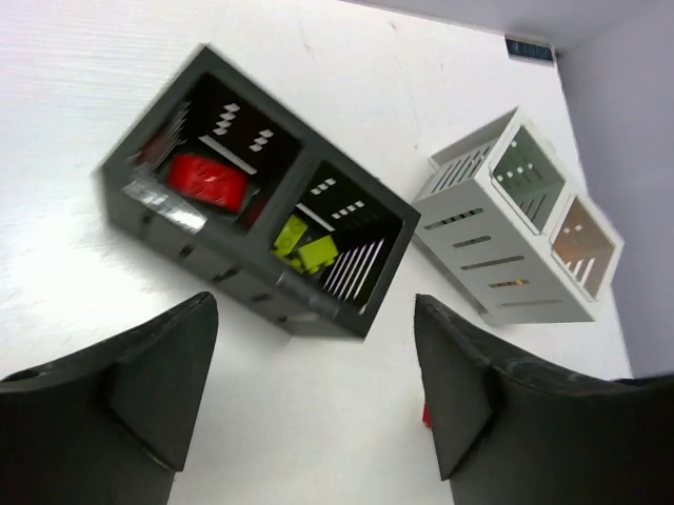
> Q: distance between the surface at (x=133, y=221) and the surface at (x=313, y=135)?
Looks like 13.6 cm.
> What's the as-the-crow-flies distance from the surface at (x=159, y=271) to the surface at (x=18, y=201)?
11.4 cm
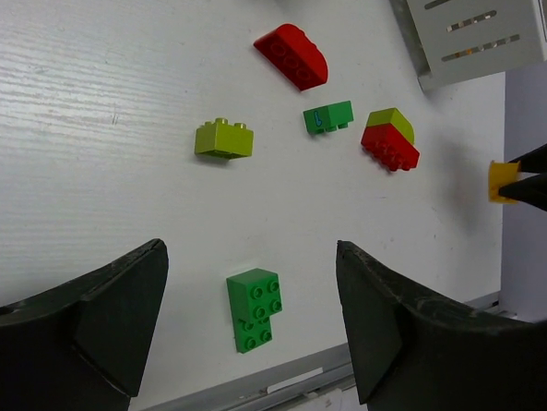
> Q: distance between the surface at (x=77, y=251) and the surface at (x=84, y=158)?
Looks like 5.9 cm.
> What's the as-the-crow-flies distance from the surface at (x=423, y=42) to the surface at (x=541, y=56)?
11.8 cm
